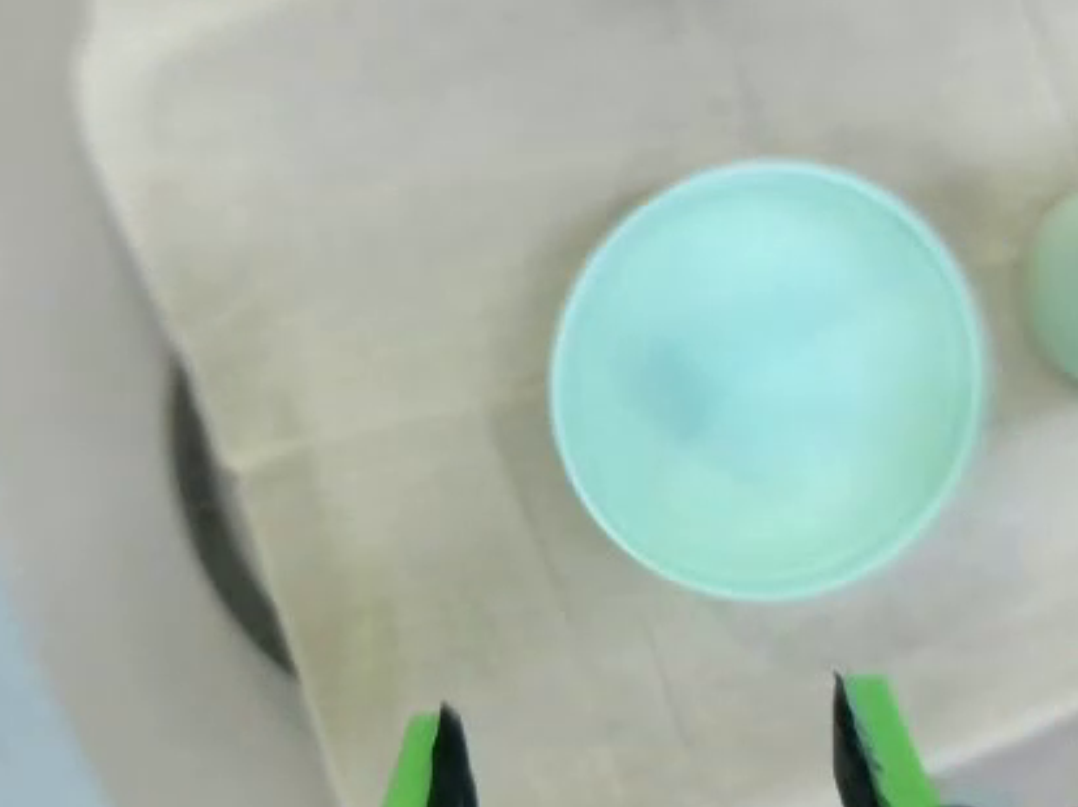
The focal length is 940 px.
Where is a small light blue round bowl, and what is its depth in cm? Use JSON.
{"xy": [772, 378], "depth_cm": 29.3}
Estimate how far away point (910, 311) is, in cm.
28.8
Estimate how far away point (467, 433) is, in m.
0.30
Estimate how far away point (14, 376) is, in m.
0.29
